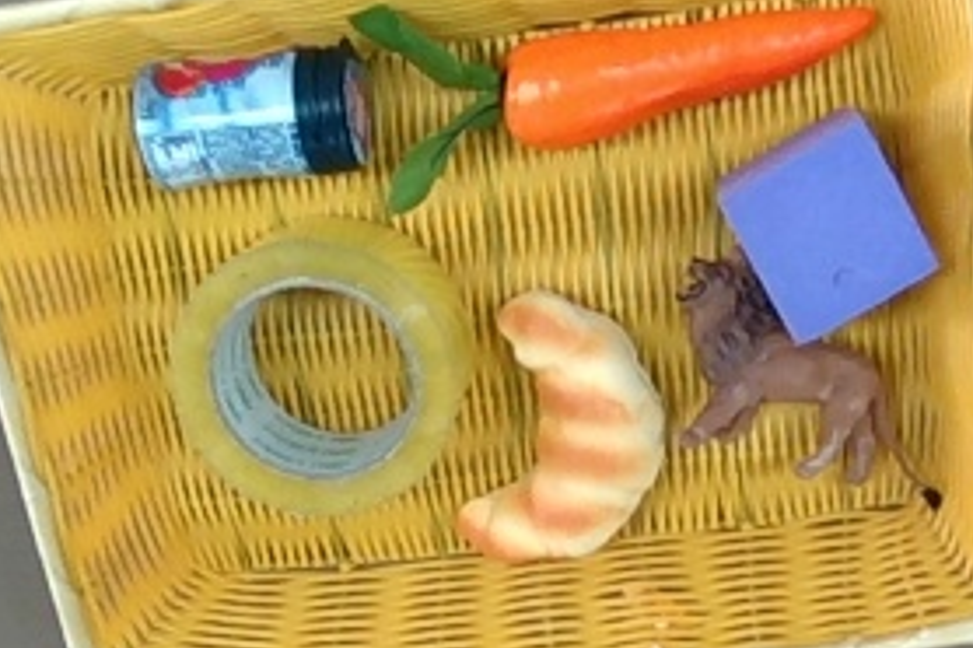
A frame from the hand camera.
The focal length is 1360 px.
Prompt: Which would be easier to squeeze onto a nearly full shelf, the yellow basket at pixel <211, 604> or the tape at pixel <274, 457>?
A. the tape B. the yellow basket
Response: A

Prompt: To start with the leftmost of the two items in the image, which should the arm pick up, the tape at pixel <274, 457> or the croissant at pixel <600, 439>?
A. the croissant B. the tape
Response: B

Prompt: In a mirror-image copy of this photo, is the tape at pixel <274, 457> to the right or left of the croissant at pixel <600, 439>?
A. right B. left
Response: A

